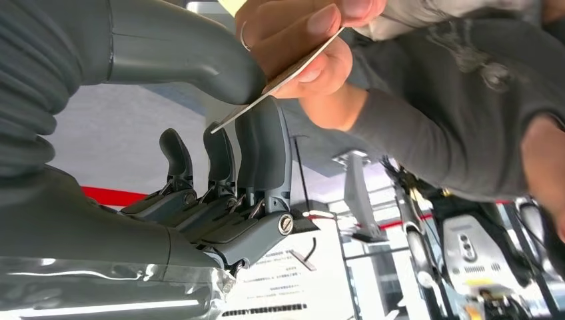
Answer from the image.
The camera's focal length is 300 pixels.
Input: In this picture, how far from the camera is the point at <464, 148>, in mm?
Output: 558 mm
